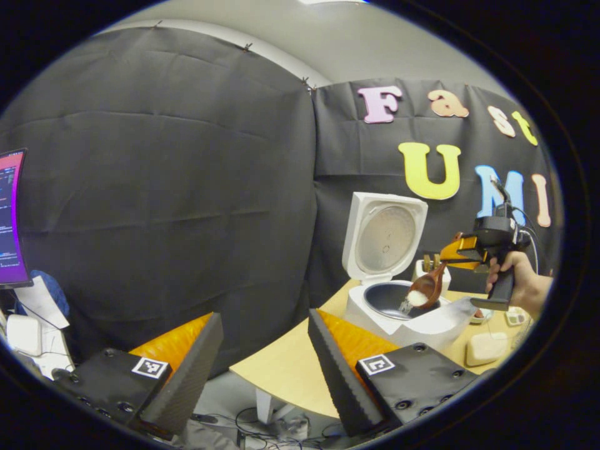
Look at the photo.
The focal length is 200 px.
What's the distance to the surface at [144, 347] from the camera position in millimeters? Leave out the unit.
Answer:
65
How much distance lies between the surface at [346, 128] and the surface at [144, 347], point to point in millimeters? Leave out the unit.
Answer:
1410
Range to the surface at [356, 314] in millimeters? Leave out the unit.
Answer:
444
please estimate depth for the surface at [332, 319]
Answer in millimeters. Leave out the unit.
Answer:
130
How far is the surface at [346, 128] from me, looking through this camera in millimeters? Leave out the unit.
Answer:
1154
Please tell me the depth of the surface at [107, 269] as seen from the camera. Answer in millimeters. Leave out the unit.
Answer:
411
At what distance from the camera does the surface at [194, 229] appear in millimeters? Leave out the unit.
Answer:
674
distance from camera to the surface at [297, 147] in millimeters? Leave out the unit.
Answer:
1122
